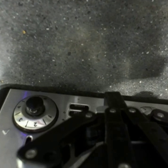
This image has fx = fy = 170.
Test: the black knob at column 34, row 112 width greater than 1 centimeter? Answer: Yes
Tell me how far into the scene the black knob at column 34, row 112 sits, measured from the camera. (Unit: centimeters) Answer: About 18.6 centimeters
